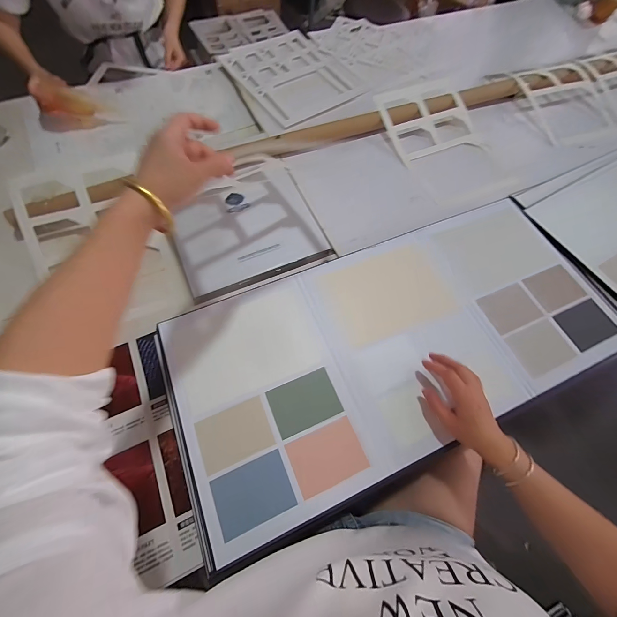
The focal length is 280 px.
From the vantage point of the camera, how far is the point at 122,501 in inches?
8.80

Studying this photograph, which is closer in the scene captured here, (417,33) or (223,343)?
(223,343)

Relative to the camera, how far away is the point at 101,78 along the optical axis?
85.8 centimetres

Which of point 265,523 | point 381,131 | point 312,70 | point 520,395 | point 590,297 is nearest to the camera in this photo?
point 265,523

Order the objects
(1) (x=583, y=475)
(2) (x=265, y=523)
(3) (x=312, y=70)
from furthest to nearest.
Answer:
(1) (x=583, y=475) > (3) (x=312, y=70) > (2) (x=265, y=523)

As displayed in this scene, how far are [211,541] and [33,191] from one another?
0.76m

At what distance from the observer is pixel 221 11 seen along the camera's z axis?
177.5cm

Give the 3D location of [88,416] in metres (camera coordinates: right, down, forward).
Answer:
(-0.169, 0.083, 0.217)

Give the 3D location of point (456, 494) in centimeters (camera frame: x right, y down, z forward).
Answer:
(26.1, 32.8, 49.4)

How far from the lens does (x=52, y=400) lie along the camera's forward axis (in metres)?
0.19

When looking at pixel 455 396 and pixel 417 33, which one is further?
pixel 417 33

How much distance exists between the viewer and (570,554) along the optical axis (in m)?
0.33

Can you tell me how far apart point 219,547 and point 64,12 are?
1.30m

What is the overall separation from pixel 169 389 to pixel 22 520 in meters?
0.32

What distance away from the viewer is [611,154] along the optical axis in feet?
2.51

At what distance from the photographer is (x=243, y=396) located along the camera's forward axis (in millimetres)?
470

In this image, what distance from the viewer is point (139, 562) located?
1.313 feet

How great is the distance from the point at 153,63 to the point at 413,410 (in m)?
1.29

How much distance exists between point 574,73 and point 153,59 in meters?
1.35

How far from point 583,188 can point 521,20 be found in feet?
3.45

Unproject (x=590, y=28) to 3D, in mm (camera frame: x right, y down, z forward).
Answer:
(1124, -1117, 1122)

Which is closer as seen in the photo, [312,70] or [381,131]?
[381,131]

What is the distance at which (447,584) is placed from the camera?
0.24 metres
